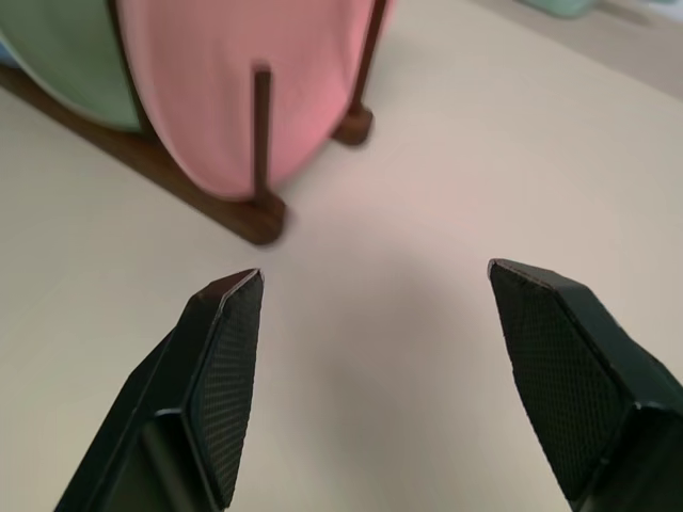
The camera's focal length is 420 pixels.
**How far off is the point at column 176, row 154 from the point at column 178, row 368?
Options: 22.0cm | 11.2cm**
11.2cm

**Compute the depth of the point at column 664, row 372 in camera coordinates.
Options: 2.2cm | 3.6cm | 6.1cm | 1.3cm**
6.1cm

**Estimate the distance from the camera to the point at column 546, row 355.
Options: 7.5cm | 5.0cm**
7.5cm

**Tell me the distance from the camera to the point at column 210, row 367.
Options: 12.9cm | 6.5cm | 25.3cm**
6.5cm

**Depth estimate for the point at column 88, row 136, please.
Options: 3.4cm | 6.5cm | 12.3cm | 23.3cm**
23.3cm

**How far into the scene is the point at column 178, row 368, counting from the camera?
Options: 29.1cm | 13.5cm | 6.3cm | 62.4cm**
6.3cm

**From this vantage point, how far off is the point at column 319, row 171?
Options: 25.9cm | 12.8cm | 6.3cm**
25.9cm

